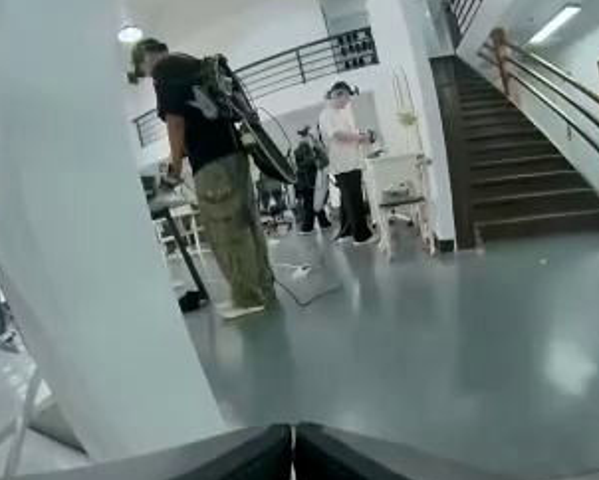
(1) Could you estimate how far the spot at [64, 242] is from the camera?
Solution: 0.41 meters or so.
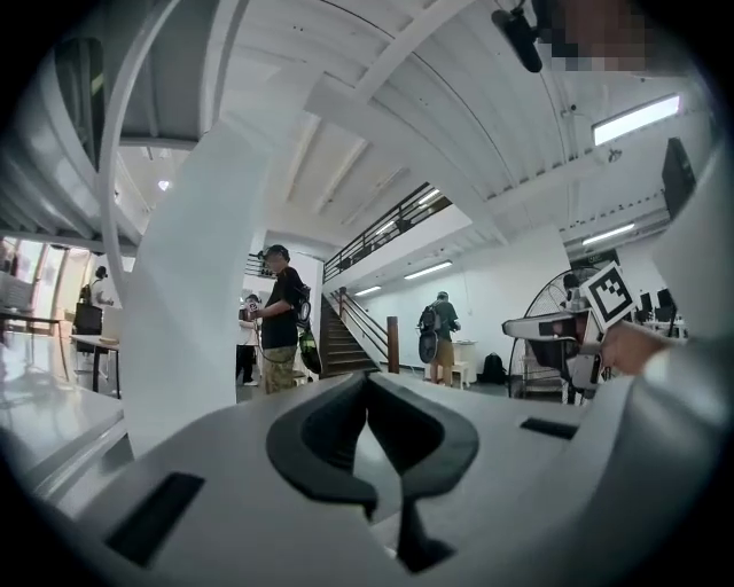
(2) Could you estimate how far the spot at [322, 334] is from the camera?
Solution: 2.41 meters or so.
